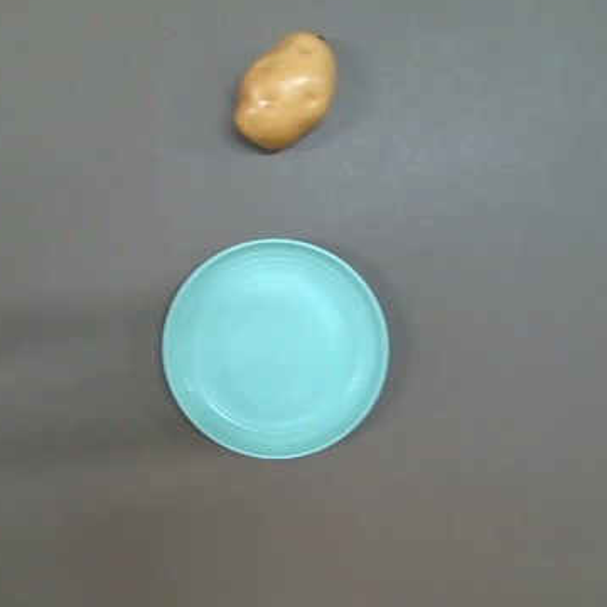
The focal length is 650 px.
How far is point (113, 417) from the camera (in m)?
0.617
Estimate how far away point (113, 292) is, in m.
0.587
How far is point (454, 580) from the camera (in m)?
0.656
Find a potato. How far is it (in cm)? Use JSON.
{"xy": [289, 88], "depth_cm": 49.3}
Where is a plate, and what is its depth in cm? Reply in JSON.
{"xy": [277, 327], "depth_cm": 58.4}
